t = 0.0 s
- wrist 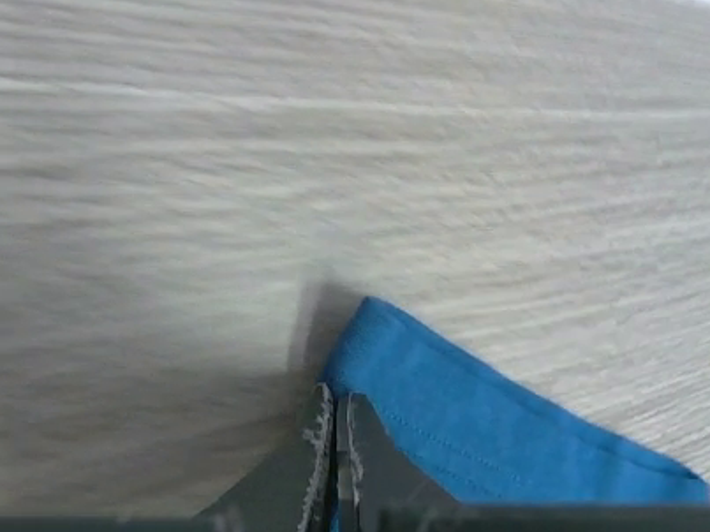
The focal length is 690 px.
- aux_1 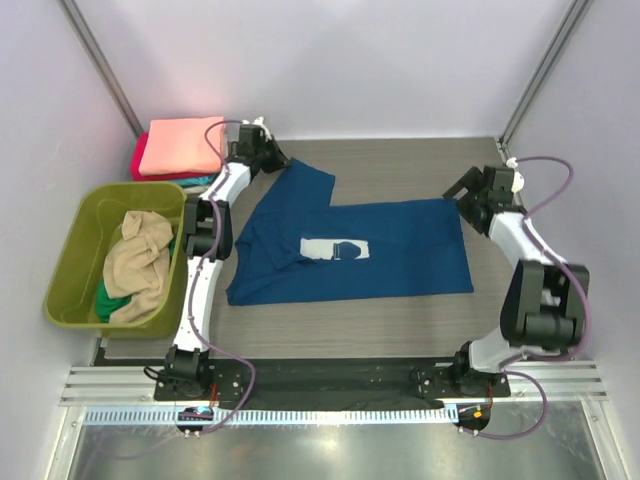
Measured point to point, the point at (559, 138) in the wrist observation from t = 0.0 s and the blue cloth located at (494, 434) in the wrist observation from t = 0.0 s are 86 mm apart.
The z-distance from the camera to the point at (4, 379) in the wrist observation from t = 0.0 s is 120 mm.
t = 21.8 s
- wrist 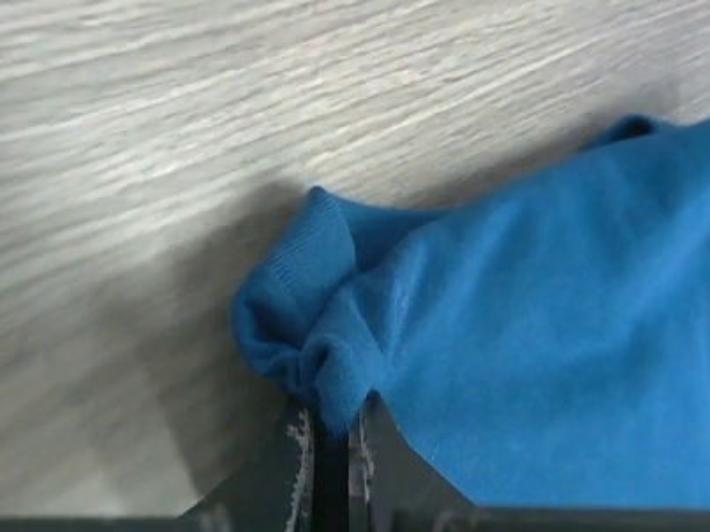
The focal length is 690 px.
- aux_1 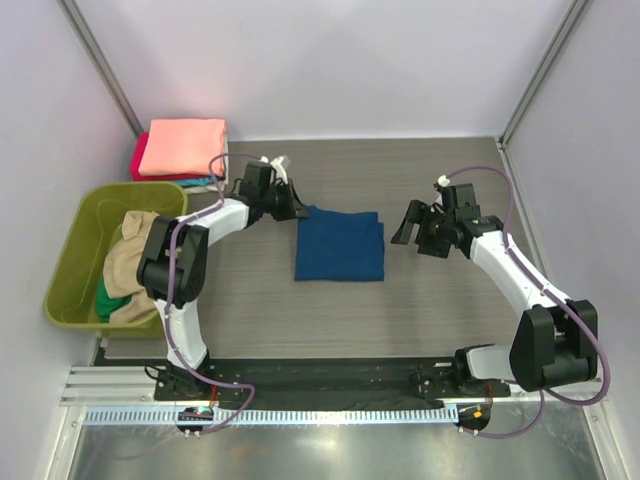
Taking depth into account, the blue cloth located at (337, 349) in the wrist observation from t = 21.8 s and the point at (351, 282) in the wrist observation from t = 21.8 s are 30 mm apart.
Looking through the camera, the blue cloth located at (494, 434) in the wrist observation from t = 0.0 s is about 180 mm away.
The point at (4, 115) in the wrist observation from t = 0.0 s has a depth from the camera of 123 mm.
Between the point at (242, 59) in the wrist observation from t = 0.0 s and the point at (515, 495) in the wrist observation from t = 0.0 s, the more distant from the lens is the point at (515, 495) in the wrist observation from t = 0.0 s.
